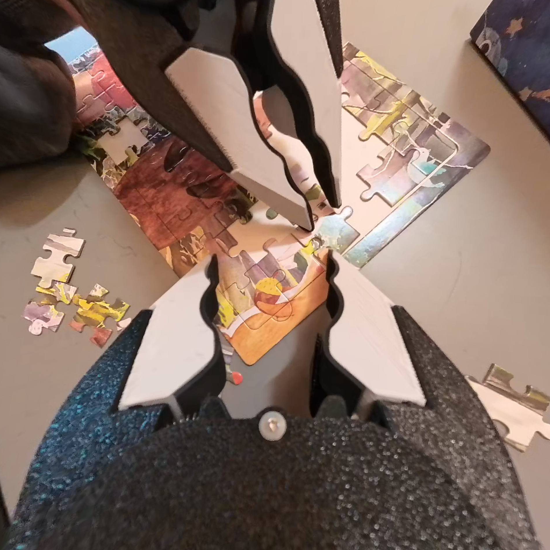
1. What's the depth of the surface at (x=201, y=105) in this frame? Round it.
Approximately 9 centimetres
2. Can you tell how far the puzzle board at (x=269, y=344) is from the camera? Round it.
Approximately 15 centimetres
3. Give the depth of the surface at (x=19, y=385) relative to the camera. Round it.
Approximately 16 centimetres
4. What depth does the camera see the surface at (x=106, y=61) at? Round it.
Approximately 21 centimetres
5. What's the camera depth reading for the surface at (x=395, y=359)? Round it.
Approximately 7 centimetres
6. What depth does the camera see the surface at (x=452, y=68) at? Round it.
Approximately 17 centimetres
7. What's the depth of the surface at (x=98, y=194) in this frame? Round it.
Approximately 18 centimetres
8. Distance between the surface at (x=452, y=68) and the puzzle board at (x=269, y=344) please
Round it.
Approximately 24 centimetres
